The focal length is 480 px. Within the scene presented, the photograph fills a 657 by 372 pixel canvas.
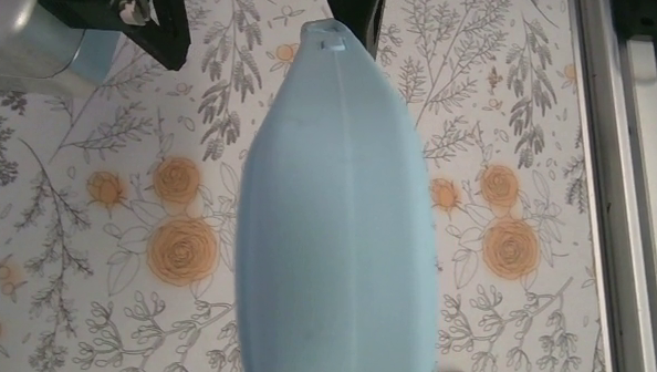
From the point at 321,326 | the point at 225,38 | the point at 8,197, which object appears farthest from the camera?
the point at 225,38

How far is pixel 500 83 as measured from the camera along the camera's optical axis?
1.065 feet

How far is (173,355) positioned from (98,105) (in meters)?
0.149

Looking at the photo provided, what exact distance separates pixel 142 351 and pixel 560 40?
0.340 metres

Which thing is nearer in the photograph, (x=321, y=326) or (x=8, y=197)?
(x=321, y=326)

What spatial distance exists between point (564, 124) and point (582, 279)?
105 mm

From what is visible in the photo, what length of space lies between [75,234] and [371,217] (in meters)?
0.251

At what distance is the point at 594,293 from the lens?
315 millimetres

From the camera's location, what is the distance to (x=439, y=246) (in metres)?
0.301

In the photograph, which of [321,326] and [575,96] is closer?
[321,326]

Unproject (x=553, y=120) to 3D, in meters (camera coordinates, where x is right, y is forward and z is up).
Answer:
(0.156, 0.328, 0.046)

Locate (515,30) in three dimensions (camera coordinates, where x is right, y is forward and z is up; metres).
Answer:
(0.133, 0.333, 0.110)

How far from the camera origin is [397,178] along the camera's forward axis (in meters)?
0.067

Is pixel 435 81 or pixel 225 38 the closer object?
pixel 225 38

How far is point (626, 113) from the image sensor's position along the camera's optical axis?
1.102 feet

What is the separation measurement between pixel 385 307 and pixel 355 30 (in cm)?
11.0

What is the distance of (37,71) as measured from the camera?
89 millimetres

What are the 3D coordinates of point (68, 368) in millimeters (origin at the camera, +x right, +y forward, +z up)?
(-138, 257, -96)

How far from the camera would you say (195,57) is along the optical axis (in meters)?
0.291

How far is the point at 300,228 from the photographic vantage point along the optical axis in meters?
0.063

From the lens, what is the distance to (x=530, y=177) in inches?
12.54

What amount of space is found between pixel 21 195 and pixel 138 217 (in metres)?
0.064

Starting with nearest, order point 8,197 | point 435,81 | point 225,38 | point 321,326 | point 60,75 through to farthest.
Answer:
point 321,326
point 60,75
point 8,197
point 225,38
point 435,81
